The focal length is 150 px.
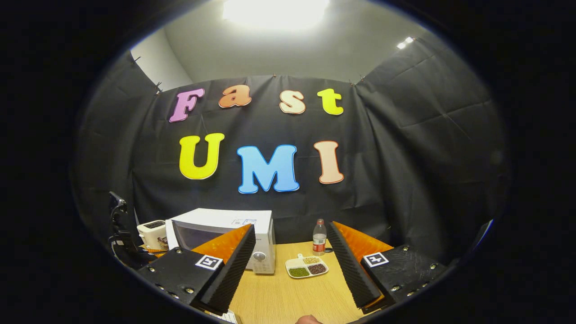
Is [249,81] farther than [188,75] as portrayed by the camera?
No

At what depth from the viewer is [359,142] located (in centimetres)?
91.3

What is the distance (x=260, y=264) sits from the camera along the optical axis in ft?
1.300

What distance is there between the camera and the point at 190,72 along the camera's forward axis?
1.466m

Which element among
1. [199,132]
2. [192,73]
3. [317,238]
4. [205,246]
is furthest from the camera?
[192,73]

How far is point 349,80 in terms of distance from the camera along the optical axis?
105.4 cm

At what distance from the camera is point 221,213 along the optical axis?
61.9cm

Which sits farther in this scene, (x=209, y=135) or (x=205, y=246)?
(x=209, y=135)

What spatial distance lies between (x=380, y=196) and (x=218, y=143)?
1113 mm

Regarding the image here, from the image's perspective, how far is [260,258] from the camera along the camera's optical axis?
394 millimetres

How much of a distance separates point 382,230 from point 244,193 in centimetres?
94.4

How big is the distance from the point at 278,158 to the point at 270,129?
21.6 centimetres

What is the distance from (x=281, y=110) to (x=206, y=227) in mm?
856

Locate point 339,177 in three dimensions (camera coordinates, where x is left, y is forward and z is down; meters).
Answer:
(-0.313, 0.871, 0.083)

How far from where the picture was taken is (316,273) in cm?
38.5

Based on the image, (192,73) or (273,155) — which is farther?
(192,73)

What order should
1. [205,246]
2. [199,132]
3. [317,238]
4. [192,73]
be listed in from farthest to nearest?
[192,73] → [199,132] → [317,238] → [205,246]

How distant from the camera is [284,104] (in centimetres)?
90.4

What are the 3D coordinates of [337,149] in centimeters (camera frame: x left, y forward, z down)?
(-31.6, 90.3, -12.1)

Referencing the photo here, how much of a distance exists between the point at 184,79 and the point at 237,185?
2.302 meters

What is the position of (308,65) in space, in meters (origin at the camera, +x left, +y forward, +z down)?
(-0.266, 1.561, -1.590)

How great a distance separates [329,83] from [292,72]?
1111 millimetres

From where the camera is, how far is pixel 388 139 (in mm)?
764
